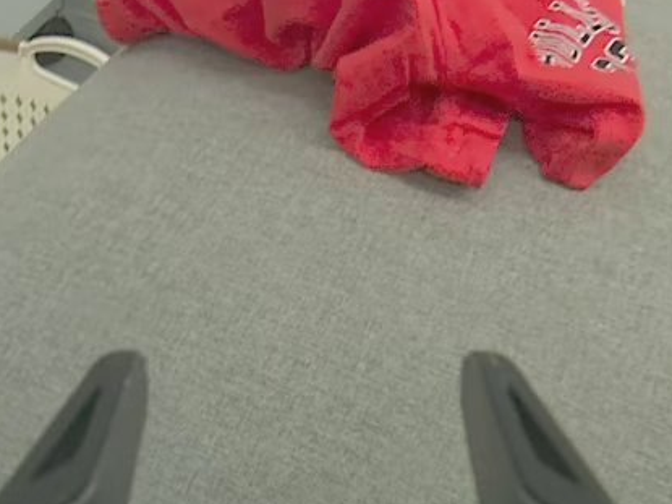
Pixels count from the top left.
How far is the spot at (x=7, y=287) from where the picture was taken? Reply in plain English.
The spot at (x=7, y=287) lies at roughly 25.9 centimetres from the camera.
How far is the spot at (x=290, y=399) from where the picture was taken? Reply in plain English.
The spot at (x=290, y=399) lies at roughly 24.0 centimetres from the camera.
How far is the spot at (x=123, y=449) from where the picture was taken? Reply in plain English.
The spot at (x=123, y=449) lies at roughly 9.1 centimetres from the camera.
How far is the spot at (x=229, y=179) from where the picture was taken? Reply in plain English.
The spot at (x=229, y=179) lies at roughly 29.6 centimetres from the camera.
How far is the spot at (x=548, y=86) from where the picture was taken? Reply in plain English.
The spot at (x=548, y=86) lies at roughly 29.7 centimetres from the camera.
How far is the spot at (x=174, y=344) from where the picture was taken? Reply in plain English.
The spot at (x=174, y=344) lies at roughly 24.7 centimetres from the camera.
